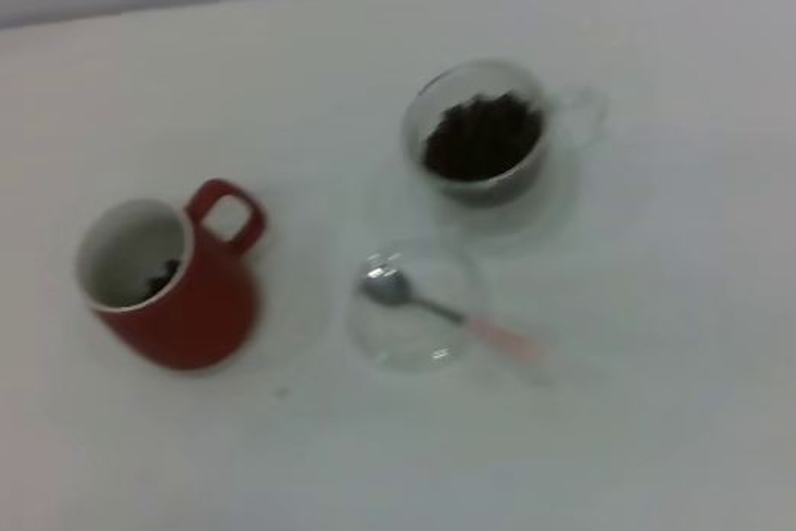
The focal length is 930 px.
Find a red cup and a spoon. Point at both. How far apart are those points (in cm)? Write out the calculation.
Red cup: at (189, 326), depth ≈ 55.9 cm
Spoon: at (382, 284), depth ≈ 58.9 cm
Gap in the image plane ≈ 11.8 cm
Depth gap = 58.9 - 55.9 = 3.0 cm
Distance = sqrt(gap in the image plane^2 + depth gap^2) = sqrt(11.8^2 + 3.0^2) = 12.2 cm
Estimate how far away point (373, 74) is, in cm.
66.0
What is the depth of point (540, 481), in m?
0.52
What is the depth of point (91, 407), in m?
0.62
